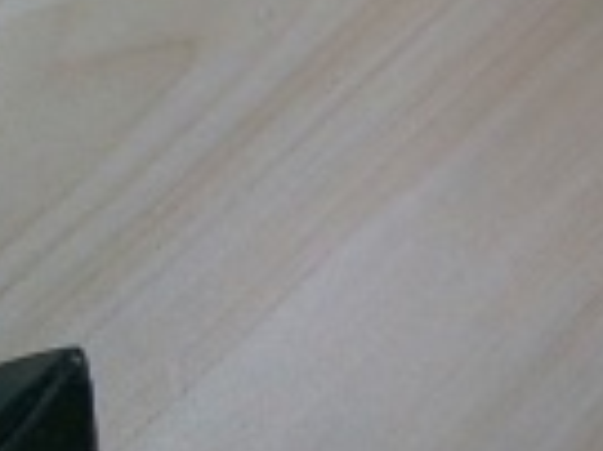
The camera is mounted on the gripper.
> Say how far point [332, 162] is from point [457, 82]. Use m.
0.030 meters
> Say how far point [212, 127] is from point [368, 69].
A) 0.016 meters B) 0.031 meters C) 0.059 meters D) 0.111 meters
B) 0.031 meters
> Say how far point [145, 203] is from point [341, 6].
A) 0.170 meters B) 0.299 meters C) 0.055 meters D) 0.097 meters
C) 0.055 meters
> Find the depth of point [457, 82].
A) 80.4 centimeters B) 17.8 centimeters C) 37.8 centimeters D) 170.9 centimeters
B) 17.8 centimeters
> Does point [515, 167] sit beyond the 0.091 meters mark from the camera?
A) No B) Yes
B) Yes
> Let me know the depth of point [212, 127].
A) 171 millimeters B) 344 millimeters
A) 171 millimeters
